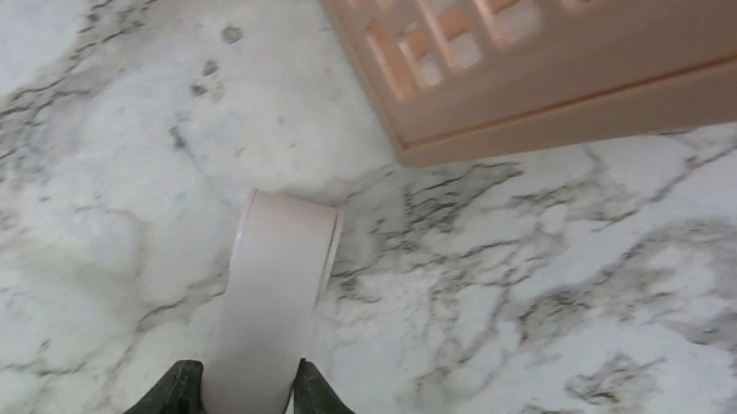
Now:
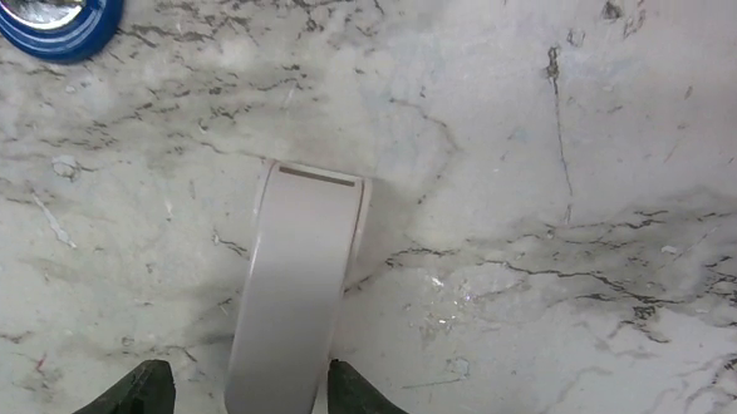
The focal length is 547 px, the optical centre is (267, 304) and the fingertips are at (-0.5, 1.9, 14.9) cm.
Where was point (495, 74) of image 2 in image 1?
[142, 161]
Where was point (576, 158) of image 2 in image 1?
[232, 195]
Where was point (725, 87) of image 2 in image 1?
[304, 108]
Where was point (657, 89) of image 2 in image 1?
[259, 127]
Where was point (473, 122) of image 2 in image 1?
[146, 200]
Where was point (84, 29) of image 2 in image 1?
out of view
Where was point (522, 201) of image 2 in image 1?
[215, 242]
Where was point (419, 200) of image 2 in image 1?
[134, 273]
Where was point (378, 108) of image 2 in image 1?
[71, 219]
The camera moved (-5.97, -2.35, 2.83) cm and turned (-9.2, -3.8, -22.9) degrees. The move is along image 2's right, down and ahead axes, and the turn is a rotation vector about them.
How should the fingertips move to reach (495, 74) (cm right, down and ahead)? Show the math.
In image 1: (142, 161)
Lens distortion: small
Without the rotation = (142, 161) rotated by (9.2, 3.8, 22.9) degrees = (259, 33)
Parallax in x = 259 - 495 = -236 px
Pixels from centre = 259 - 267 = -8 px
Depth = (focal length * move right - pixels from centre * move ahead) / parallax = (547 * (-5.97) - (-8) * 2.83) / (-236) = (-3265.59 - (-22.64)) / (-236) = -3242.95 / (-236) = 13.7 cm
Right of the camera = (x - centre x) * depth / focal length = (495 - 267) * 13.7 / 547 = 5.7 cm
Down from the camera = (y - centre y) * depth / focal length = (74 - 304) * 13.7 / 547 = -5.8 cm
From the fingertips = (right, down, depth) - fingertips = (5.7, -5.8, 13.7) - (-0.5, 1.9, 14.9) = (6.2, -7.7, -1.2) cm
Between the fingers? no
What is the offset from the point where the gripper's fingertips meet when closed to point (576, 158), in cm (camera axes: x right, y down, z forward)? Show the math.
In image 1: (232, 195)
Lens distortion: small
Without the rotation = (232, 195) rotated by (9.2, 3.8, 22.9) degrees = (332, 104)
Parallax in x = 332 - 576 = -244 px
Pixels from centre = 332 - 267 = 65 px
Depth = (focal length * move right - pixels from centre * move ahead) / parallax = (547 * (-5.97) - 65 * 2.83) / (-244) = (-3265.59 - 183.95) / (-244) = -3449.54 / (-244) = 14.1 cm
Right of the camera = (x - centre x) * depth / focal length = (576 - 267) * 14.1 / 547 = 8.0 cm
Down from the camera = (y - centre y) * depth / focal length = (158 - 304) * 14.1 / 547 = -3.8 cm
From the fingertips = (right, down, depth) - fingertips = (8.0, -3.8, 14.1) - (-0.5, 1.9, 14.9) = (8.5, -5.7, -0.8) cm
Between the fingers? no
